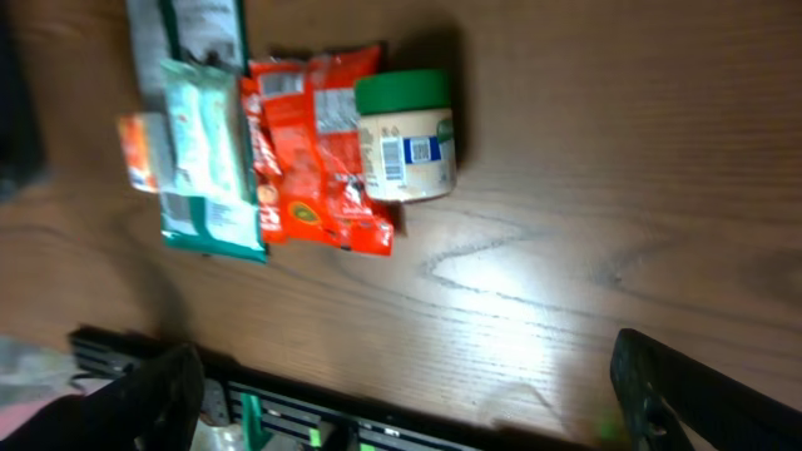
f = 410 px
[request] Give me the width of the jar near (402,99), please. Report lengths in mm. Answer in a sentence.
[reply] The physical width of the jar near (402,99) comes out to 62 mm.
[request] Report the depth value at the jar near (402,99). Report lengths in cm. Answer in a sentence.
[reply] Measured from the camera, the jar near (402,99) is 25.4 cm away.
